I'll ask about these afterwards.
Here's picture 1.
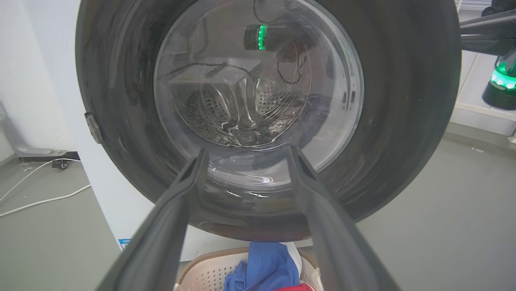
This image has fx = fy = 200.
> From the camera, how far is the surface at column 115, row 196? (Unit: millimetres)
~390 mm
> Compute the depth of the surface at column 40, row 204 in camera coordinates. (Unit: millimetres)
~708 mm
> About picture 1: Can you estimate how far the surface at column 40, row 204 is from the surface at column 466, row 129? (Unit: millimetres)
~2456 mm
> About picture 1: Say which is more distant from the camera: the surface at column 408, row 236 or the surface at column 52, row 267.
The surface at column 408, row 236
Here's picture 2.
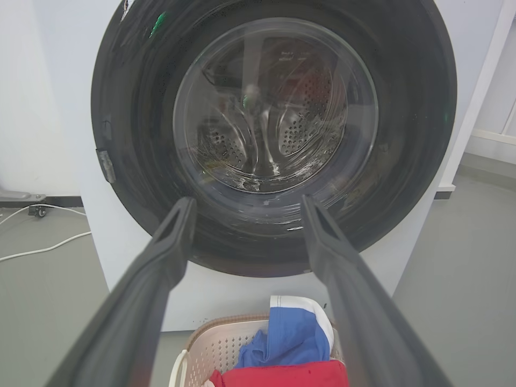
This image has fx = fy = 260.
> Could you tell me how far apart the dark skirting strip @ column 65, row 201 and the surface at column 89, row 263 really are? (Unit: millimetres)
~402 mm
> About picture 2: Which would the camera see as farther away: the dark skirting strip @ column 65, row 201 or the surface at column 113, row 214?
The dark skirting strip @ column 65, row 201
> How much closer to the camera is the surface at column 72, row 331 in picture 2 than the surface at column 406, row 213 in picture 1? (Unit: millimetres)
139 mm
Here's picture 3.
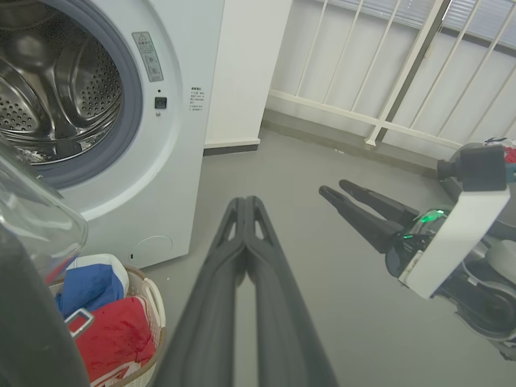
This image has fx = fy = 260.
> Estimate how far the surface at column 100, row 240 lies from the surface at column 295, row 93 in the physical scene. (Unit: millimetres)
~1659 mm
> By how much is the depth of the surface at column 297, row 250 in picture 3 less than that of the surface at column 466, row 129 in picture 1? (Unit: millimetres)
421 mm
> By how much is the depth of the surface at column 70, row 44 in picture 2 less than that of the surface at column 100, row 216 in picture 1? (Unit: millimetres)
366 mm
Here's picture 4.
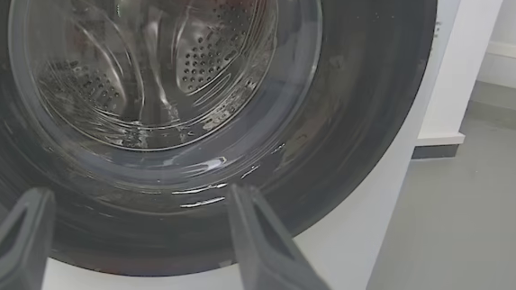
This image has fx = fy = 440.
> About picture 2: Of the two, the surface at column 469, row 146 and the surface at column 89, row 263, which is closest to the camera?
The surface at column 89, row 263
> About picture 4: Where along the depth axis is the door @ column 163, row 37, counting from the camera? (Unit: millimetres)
~462 mm
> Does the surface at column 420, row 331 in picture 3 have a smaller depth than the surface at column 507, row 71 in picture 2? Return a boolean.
True
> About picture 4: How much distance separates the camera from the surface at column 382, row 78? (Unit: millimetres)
~461 mm
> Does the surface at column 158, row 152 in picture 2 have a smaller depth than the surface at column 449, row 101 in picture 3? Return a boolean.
True
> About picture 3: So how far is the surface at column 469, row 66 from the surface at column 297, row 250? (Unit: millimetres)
~1585 mm
